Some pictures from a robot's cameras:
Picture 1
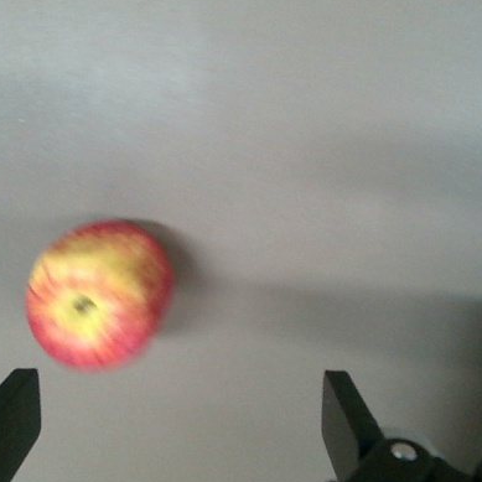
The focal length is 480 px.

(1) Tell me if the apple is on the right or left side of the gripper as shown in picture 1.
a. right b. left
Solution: b
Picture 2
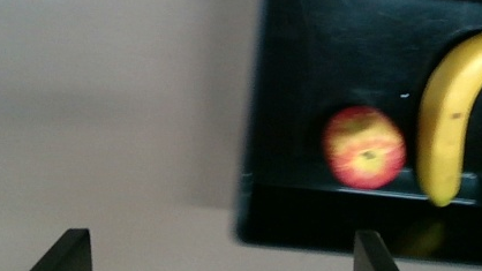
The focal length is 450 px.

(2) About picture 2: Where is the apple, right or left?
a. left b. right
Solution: b
